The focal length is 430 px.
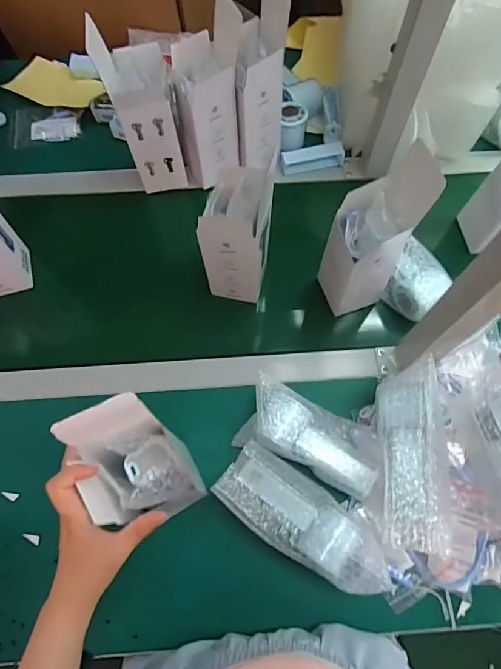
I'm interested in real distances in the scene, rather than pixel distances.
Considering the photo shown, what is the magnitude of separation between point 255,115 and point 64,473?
53.1 centimetres

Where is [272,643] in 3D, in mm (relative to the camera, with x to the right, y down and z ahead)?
(21, 300, 414)

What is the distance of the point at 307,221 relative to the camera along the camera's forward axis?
2.983 ft

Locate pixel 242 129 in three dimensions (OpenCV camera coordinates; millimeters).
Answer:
(-11, -301, 627)

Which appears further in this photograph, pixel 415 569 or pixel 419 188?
pixel 415 569

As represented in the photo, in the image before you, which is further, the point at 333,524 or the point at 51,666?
the point at 333,524

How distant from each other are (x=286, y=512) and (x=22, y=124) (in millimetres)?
781

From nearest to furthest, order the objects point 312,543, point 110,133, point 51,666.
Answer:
point 51,666 → point 312,543 → point 110,133

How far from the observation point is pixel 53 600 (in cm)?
35.4

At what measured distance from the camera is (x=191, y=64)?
0.569m

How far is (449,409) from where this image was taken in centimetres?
53.2

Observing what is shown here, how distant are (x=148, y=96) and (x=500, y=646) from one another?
4.757 ft

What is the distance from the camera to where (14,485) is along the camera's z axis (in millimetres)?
539

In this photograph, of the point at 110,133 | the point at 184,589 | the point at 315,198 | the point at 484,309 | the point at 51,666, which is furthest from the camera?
the point at 315,198

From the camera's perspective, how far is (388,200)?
0.472 meters

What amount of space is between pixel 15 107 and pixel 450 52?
72.1 cm

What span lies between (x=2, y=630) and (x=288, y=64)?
3.225 ft

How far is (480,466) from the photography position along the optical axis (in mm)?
503

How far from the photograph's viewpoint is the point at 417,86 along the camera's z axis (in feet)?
1.856

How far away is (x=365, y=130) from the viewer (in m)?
0.675

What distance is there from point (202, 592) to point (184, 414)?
0.214 m

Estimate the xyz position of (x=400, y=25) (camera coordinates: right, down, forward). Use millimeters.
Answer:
(184, -380, 525)

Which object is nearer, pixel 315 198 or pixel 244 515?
pixel 244 515
